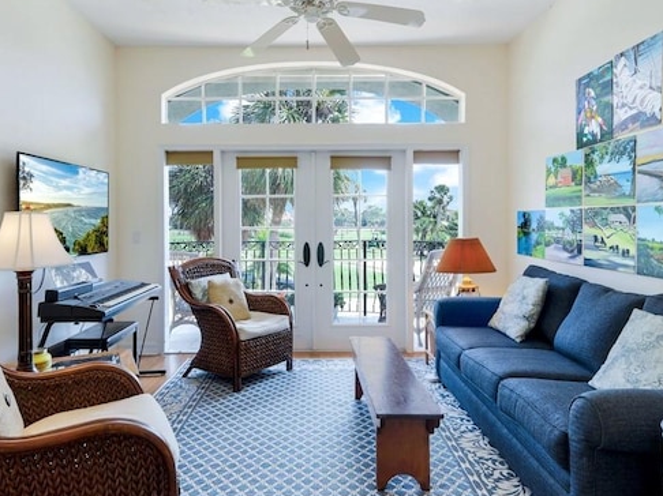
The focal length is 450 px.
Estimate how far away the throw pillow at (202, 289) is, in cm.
384.6
